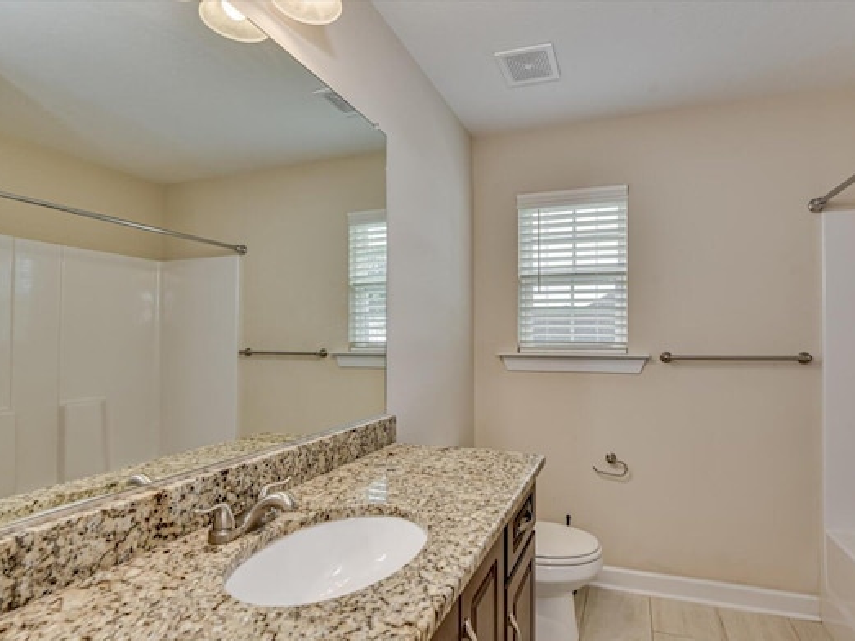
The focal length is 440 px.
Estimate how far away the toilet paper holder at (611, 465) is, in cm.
224.2
